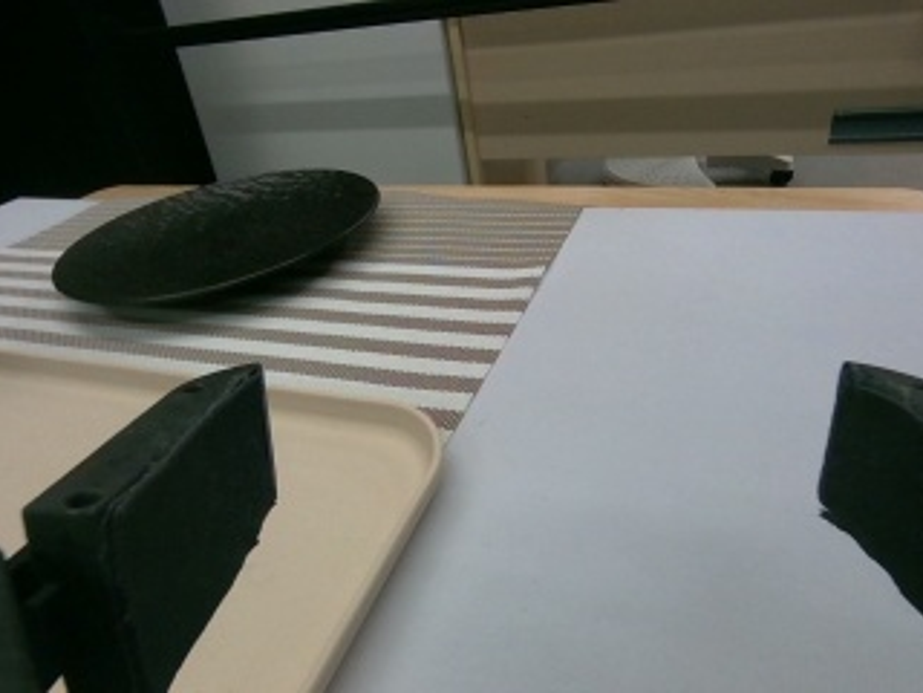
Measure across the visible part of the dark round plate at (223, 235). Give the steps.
True span ≈ 20.2 cm
Edges: (55, 288), (375, 189)
Apparent span = sqrt((375 - 55)^2 + (288 - 189)^2) = 335 px
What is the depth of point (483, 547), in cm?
19.6
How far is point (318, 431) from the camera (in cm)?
24.9
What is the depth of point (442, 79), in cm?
143.0
